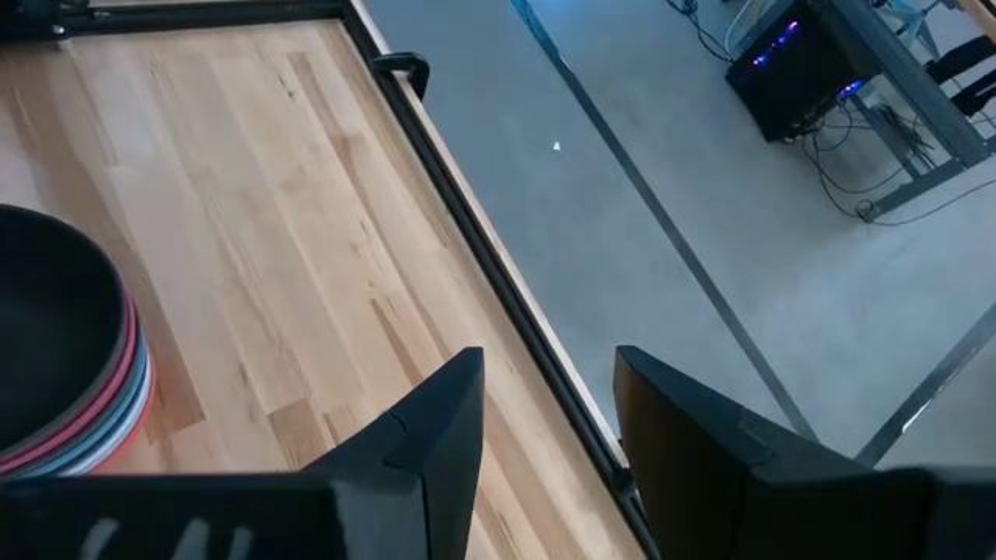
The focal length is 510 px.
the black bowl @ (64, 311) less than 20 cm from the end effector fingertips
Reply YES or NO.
NO
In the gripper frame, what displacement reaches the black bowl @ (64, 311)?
left 31.0 cm, down 8.2 cm, forward 21.2 cm
